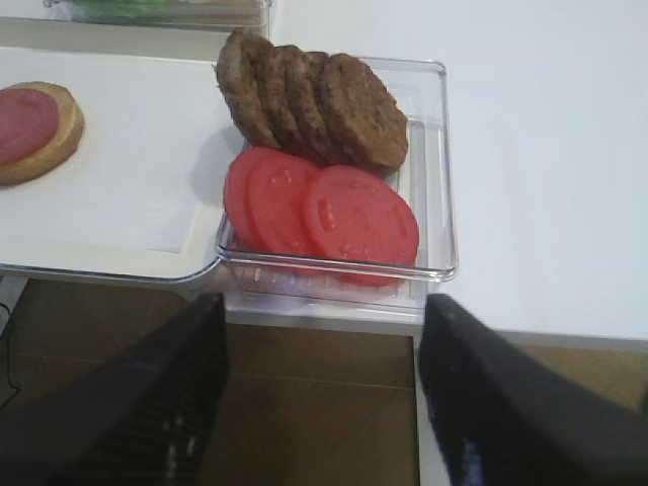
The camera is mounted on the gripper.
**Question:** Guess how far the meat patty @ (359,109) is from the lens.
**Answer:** 34.5 centimeters.

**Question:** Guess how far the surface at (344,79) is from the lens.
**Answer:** 34.3 centimeters.

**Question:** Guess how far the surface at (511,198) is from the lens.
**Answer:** 36.2 centimeters.

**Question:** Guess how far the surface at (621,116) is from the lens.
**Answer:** 42.0 centimeters.

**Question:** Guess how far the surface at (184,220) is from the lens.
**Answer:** 34.0 centimeters.

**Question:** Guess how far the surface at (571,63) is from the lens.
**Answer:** 46.5 centimeters.

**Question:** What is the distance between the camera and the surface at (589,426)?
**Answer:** 6.3 centimeters.

